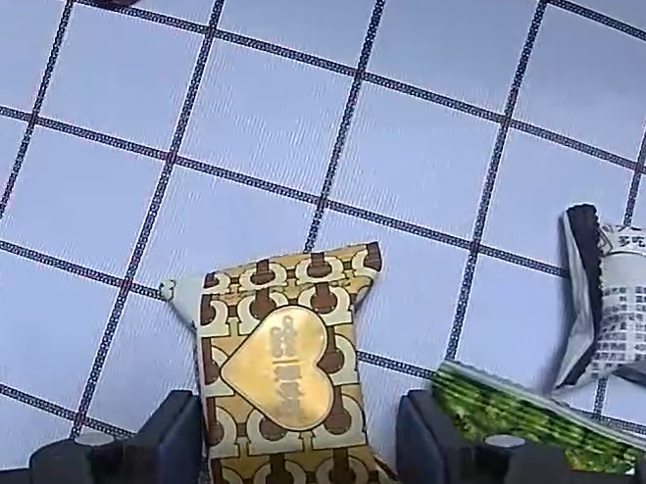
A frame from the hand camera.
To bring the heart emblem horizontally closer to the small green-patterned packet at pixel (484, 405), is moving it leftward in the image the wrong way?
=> yes
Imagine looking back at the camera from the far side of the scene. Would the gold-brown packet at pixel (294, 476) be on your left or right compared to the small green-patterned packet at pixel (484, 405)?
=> right
